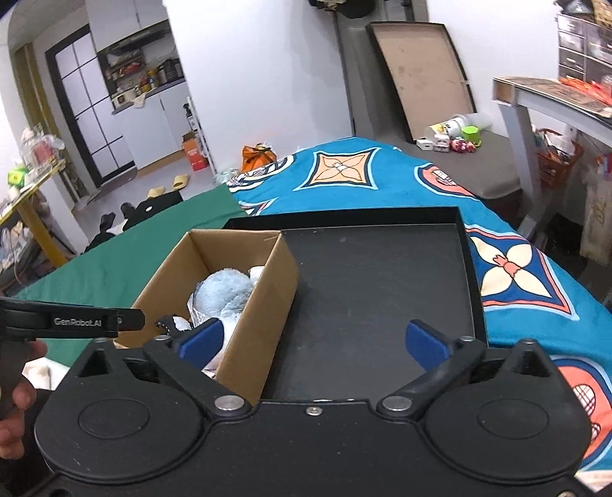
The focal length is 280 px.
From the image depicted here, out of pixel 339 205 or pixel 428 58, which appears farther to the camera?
pixel 428 58

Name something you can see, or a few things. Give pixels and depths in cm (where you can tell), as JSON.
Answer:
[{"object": "plush", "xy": [225, 295], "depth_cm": 29.9}, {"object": "grey desk", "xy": [555, 102]}, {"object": "bare tray floor", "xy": [374, 291], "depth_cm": 36.8}]

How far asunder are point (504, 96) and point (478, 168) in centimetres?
30.9

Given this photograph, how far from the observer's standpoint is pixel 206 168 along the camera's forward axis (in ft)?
6.76

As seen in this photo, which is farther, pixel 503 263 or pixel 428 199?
pixel 428 199

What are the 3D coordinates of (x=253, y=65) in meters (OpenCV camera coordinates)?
(-0.335, -1.031, 1.305)

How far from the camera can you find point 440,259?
381 millimetres

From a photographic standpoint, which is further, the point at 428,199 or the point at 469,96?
the point at 469,96

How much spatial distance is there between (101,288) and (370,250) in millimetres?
580

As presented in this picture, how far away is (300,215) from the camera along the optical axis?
1.584 ft

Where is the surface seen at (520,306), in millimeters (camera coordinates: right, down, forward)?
(265, 70, 293)

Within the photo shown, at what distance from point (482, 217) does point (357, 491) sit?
48.3 cm

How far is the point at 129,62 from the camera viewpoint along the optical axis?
197.7 cm

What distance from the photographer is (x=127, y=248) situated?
60.2 cm

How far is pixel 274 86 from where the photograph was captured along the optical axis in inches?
55.96

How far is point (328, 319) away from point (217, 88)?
147.4 centimetres

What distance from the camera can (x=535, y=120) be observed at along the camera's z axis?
595 mm

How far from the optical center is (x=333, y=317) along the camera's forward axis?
352mm
